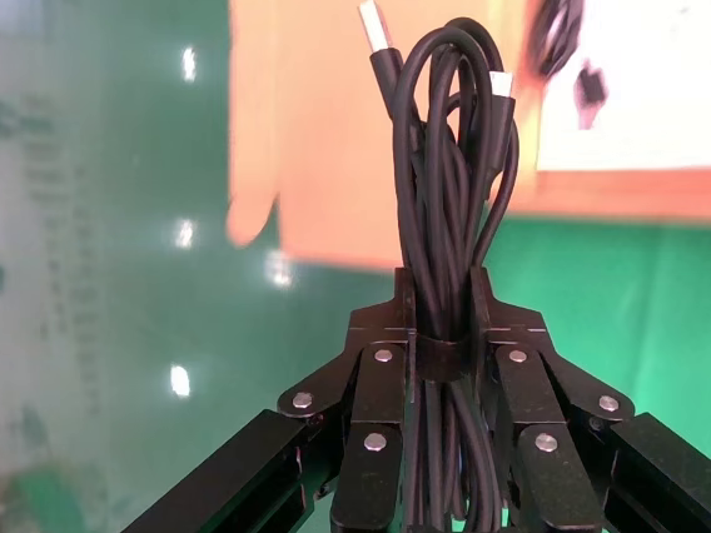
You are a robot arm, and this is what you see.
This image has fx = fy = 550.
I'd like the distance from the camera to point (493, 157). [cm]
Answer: The camera is 15 centimeters from point (493, 157).
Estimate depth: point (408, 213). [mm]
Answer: Somewhere near 151 millimeters.
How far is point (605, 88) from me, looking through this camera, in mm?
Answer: About 299 millimeters.
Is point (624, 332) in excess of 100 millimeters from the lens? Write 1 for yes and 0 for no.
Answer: 1
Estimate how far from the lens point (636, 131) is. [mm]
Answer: 290 millimeters from the camera.
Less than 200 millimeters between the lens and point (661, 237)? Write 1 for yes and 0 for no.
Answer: 0
